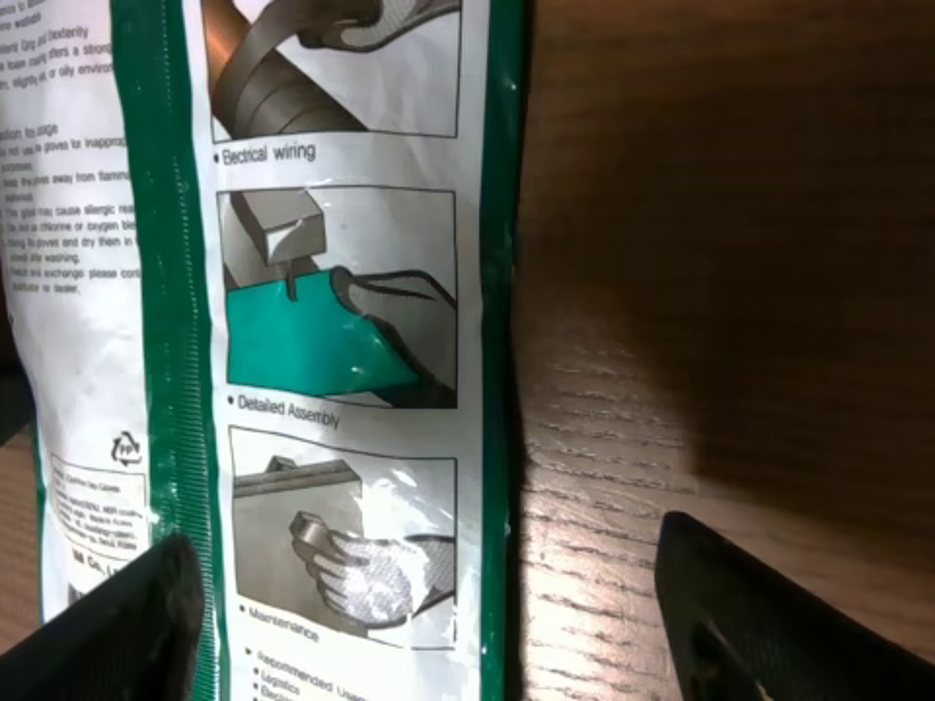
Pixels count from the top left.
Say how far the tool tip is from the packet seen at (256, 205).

The distance from the fingertips to the packet seen at (256, 205) is 0.070 metres.

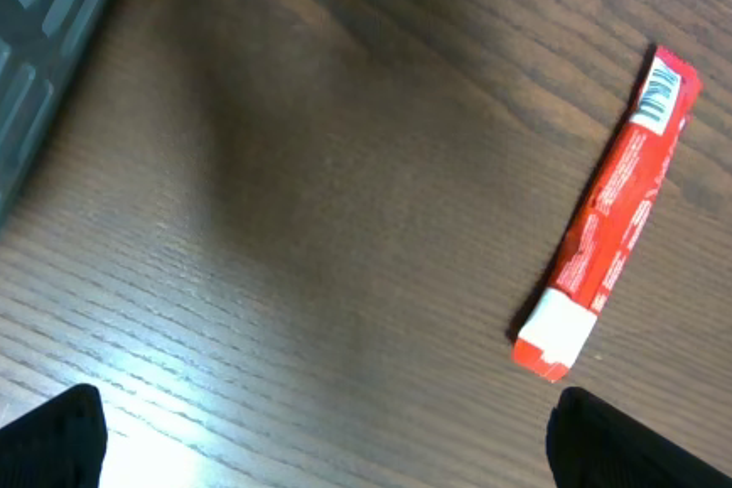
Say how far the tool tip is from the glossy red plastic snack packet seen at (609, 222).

The distance from the fingertips to the glossy red plastic snack packet seen at (609, 222) is 0.192 metres.

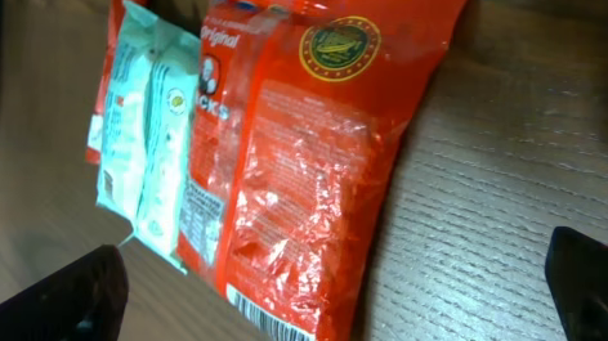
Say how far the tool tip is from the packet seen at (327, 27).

The distance from the fingertips to the packet seen at (327, 27) is 0.087 metres.

